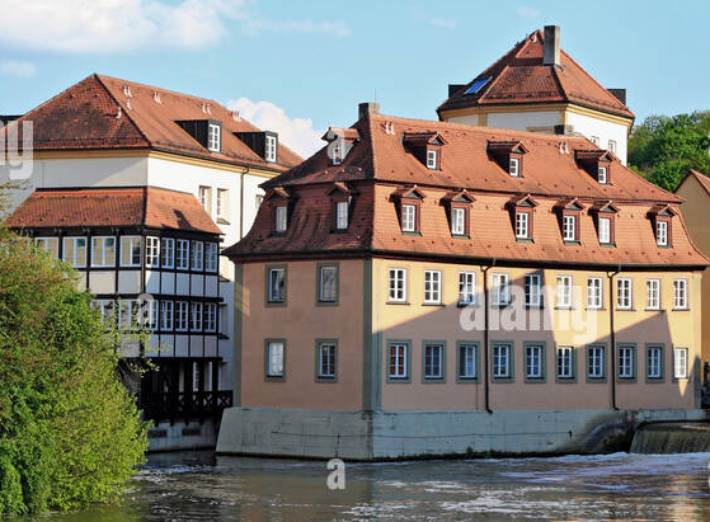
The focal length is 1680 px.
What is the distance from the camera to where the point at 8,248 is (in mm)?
41103

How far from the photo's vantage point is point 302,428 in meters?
60.9

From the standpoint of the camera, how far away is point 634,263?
66961mm

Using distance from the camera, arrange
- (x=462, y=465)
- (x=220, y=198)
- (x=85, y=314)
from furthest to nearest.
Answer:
1. (x=220, y=198)
2. (x=462, y=465)
3. (x=85, y=314)

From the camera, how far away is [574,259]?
65.4 m

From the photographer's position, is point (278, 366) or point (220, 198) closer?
point (278, 366)

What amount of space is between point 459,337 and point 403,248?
4.10m

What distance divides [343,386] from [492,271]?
7.78m

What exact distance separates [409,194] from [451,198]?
1.91 meters

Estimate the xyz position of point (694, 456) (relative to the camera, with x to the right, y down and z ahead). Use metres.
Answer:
(12.03, 6.93, 58.59)

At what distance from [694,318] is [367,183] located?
1615 cm

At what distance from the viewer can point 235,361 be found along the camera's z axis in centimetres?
6394

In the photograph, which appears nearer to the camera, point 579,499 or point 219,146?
point 579,499

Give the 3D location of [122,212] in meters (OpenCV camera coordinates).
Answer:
(-9.62, -1.97, 71.58)

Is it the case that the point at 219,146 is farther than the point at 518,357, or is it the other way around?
the point at 219,146

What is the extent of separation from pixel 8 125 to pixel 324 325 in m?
22.5

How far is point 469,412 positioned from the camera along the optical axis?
202 feet

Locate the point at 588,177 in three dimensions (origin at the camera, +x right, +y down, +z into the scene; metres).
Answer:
(9.73, -3.52, 69.74)

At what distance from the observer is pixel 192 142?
77.0 meters

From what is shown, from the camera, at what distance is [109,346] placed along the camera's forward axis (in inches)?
1727

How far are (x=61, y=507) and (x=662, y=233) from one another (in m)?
35.8

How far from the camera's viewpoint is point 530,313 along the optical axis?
210ft

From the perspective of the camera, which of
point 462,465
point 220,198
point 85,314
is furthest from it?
point 220,198
